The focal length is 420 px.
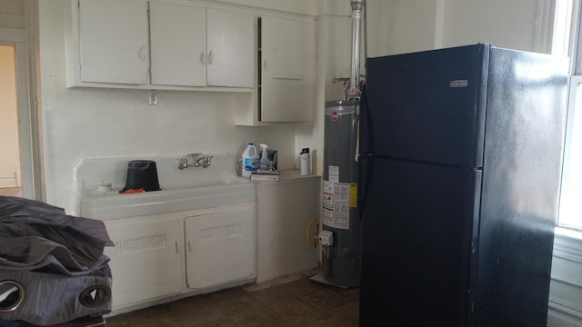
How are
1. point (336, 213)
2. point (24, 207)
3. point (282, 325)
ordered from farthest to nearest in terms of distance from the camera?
1. point (336, 213)
2. point (282, 325)
3. point (24, 207)

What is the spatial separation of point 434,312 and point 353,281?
1239mm

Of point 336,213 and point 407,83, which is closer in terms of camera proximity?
point 407,83

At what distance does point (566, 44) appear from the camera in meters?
2.35

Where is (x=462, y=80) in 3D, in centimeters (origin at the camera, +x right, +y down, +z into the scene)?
(73, -35, 181)

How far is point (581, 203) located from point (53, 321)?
2580 millimetres

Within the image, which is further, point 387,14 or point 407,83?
point 387,14

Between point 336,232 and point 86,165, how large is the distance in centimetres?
183

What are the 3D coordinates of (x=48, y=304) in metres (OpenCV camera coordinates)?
(-0.58, 0.34, 1.01)

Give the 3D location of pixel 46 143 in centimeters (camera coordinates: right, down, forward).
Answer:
(-161, -13, 279)

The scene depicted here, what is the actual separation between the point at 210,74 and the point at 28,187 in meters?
2.16

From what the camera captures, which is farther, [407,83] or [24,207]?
[407,83]

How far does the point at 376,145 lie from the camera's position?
7.25 feet

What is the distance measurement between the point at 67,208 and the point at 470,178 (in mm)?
2535

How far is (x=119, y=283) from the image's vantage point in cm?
267

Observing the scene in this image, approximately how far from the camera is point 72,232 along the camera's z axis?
1.14 m

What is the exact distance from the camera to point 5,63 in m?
6.30

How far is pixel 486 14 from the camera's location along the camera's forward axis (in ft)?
8.96

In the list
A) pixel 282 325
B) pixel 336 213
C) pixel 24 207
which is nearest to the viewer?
pixel 24 207

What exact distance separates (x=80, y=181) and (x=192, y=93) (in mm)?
1028

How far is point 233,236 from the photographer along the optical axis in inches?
121

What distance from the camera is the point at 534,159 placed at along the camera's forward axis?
6.63 feet

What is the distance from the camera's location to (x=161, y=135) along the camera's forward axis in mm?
3199
